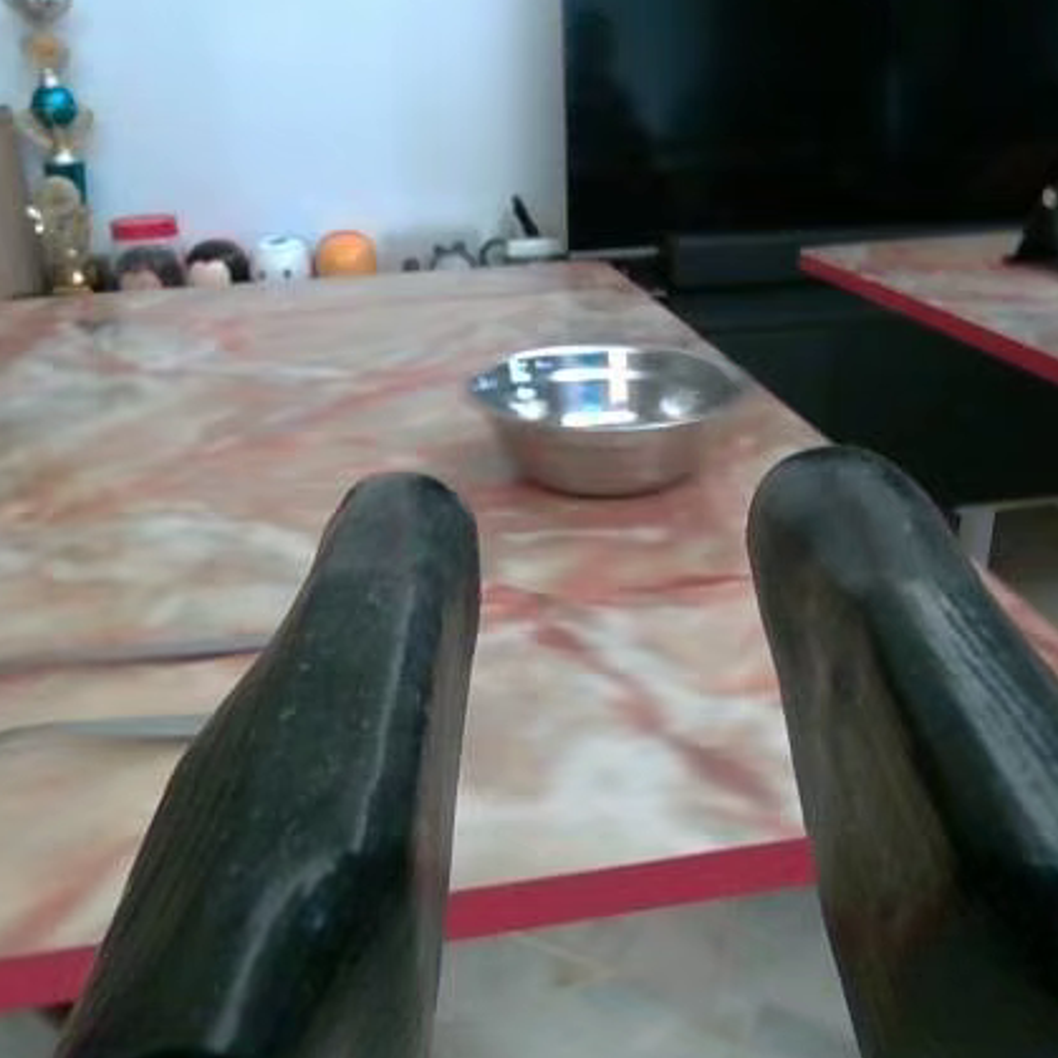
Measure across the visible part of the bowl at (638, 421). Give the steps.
Actual span ≈ 10.9 cm
Endpoints: (493, 421), (718, 421)
Apparent span = 718 − 493 = 225 px
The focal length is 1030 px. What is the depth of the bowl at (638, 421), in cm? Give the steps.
Distance from the camera = focal length × actual span / apparent span = 1030 × 10.9 / 225 = 49.9 cm
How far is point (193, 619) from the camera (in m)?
0.415
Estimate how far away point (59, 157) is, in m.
1.568
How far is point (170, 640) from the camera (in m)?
0.400
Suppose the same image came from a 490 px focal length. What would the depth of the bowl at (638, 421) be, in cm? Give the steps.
Distance from the camera = focal length × actual span / apparent span = 490 × 10.9 / 225 = 23.7 cm
